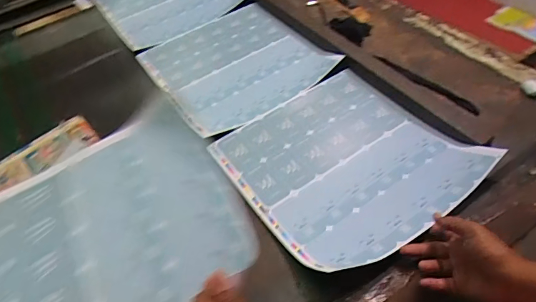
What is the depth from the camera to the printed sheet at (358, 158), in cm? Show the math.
Opposite edges: (318, 271), (484, 146)
Physical size across the line of sight: about 37.0 cm
Size in the image = sqrt((484 - 318)^2 + (271 - 146)^2) = 208 px
Focal length: about 400 px
Depth = focal length * physical size / size in the image = 400 * 37.0 / 208 = 71.2 cm
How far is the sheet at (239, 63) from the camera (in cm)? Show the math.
Opposite edges: (193, 129), (342, 55)
Physical size across the line of sight: about 39.7 cm
Size in the image = sqrt((342 - 193)^2 + (129 - 55)^2) = 166 px
Depth = focal length * physical size / size in the image = 400 * 39.7 / 166 = 95.7 cm
